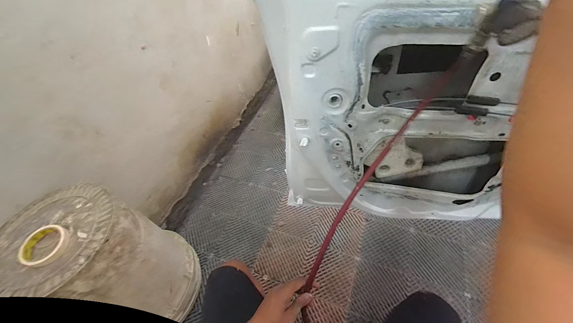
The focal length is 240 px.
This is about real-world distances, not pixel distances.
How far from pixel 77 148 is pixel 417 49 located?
98.9 centimetres

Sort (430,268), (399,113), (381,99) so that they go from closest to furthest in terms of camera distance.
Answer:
(399,113) < (381,99) < (430,268)

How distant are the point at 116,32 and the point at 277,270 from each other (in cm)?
105.7

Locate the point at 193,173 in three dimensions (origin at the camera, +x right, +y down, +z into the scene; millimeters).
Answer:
(-526, 68, 1365)

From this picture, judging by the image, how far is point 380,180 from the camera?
2.403ft

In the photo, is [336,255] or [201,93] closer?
[336,255]

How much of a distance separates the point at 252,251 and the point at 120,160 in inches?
25.22

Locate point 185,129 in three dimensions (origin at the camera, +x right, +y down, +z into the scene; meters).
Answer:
(-0.516, -0.165, 1.239)

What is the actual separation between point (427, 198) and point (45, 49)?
109.8 cm

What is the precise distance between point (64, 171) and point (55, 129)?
139 mm

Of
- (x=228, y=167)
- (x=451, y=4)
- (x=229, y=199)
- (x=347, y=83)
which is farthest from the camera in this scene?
(x=228, y=167)

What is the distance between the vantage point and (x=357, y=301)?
904 millimetres

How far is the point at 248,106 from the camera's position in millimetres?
1842

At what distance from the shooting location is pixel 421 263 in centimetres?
96.2

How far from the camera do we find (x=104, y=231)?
58.7 cm

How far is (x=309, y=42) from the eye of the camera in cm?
42.0

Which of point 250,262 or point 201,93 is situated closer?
point 250,262

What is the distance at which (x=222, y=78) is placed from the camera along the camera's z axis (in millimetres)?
1428

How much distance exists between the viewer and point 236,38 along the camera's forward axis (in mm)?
1466

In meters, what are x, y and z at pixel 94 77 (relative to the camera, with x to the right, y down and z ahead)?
(-0.634, -0.276, 0.801)

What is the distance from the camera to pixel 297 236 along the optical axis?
1070 mm

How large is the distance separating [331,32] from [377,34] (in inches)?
2.98

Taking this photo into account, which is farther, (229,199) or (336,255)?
(229,199)
